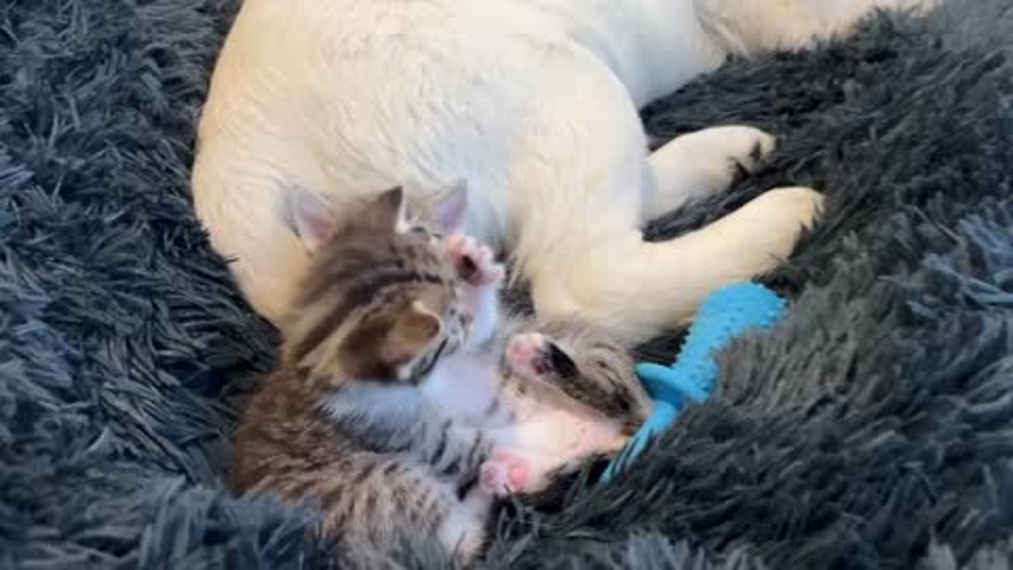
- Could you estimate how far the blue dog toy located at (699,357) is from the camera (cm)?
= 95.1
